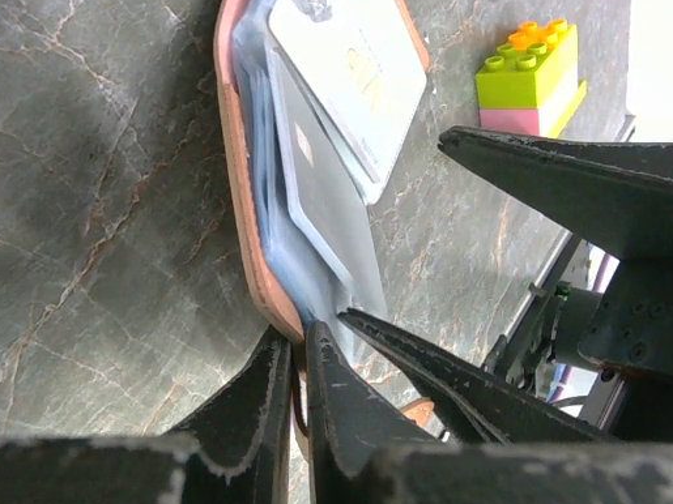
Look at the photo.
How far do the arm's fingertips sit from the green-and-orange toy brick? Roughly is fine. About 8 inches from the green-and-orange toy brick.
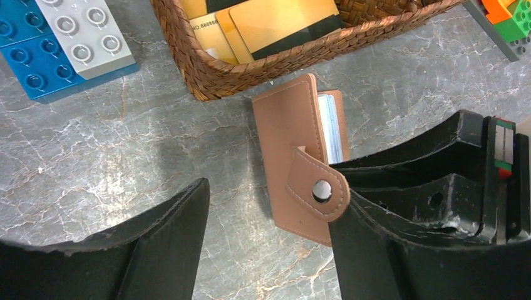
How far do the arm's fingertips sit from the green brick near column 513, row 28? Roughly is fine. About 14 inches from the green brick near column 513, row 28.
